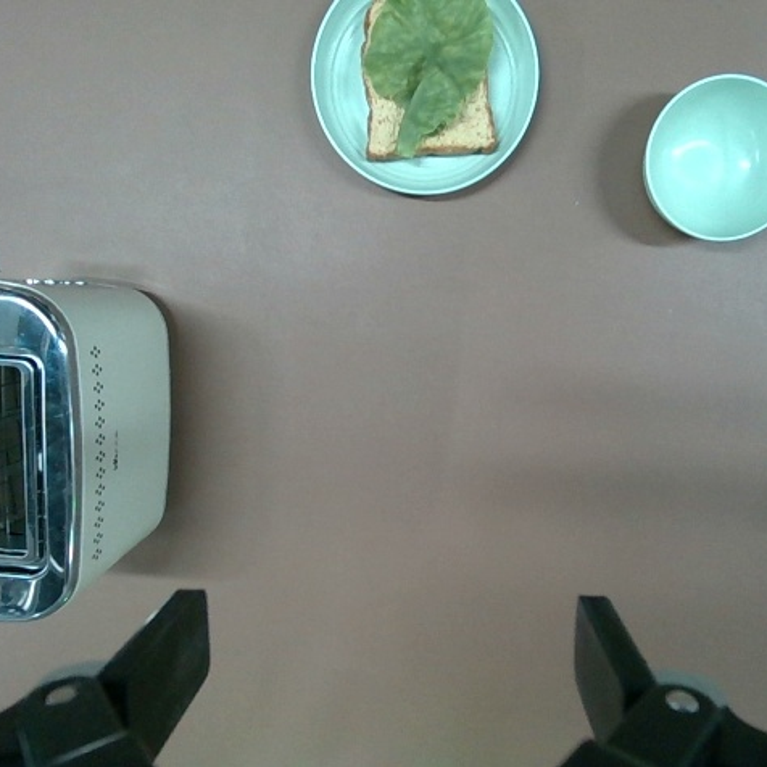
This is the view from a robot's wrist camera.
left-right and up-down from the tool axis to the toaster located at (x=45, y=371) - 25.8 centimeters left; 5.4 centimeters up.
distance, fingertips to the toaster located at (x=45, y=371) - 37.8 centimeters.
